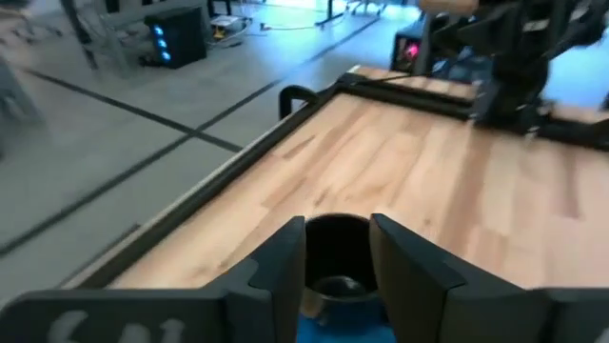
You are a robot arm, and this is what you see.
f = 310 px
From where the picture was taken, the spot at (273, 138) is about 0.61 m away.
The image puts the spot at (59, 75) at a depth of 3.23 m.
The spot at (145, 211) is at a depth of 1.67 m.
Behind the spot at (273, 83), at a greater camera distance, sits the spot at (245, 32), by 1.37 m.
The scene depth at the spot at (31, 164) is 2.02 m.
The spot at (272, 60) appears at a camera distance of 3.51 m.
The Euclidean distance from the spot at (273, 83) to the spot at (245, 32) measures 1.86 m.
